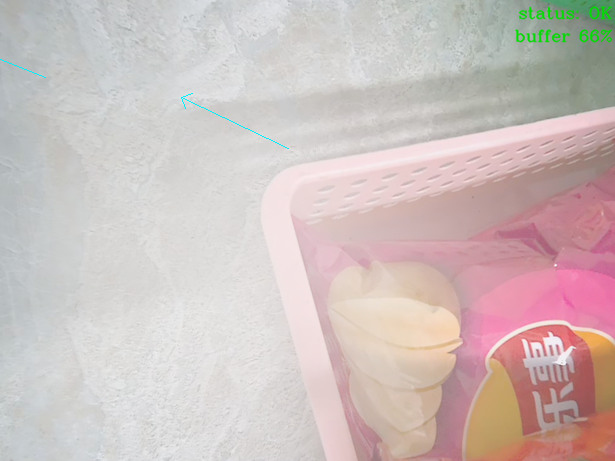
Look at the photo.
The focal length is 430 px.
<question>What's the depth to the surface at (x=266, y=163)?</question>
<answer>10.1 inches</answer>
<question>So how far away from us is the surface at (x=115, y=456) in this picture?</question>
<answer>8.7 inches</answer>
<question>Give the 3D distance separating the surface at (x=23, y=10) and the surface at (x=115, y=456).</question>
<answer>8.1 inches</answer>
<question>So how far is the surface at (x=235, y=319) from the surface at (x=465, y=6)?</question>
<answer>9.4 inches</answer>
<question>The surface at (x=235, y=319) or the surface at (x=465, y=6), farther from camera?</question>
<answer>the surface at (x=465, y=6)</answer>
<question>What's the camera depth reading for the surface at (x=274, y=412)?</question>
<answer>9.1 inches</answer>
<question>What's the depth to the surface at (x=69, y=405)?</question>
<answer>8.8 inches</answer>
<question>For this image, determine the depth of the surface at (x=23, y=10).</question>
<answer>10.2 inches</answer>
